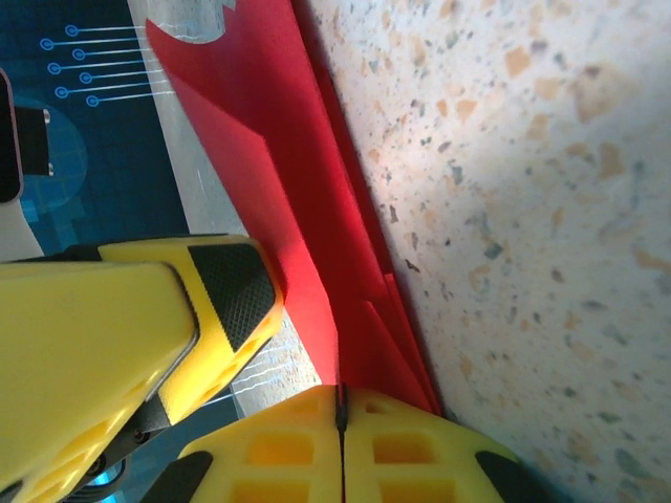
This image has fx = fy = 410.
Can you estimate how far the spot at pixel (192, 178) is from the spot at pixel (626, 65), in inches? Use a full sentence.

In the real scene, the spot at pixel (626, 65) and the spot at pixel (192, 178) are separated by 16.2 inches, point to point.

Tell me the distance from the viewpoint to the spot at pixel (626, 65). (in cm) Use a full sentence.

The spot at pixel (626, 65) is at a depth of 3.5 centimeters.

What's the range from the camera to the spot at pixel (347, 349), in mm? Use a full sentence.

The spot at pixel (347, 349) sits 95 millimeters from the camera.

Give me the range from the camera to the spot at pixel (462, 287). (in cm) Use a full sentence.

The distance between the lens and the spot at pixel (462, 287) is 6.3 centimeters.

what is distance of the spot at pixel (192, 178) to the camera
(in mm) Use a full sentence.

The camera sees the spot at pixel (192, 178) at a depth of 404 millimeters.

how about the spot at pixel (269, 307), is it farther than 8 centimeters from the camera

yes

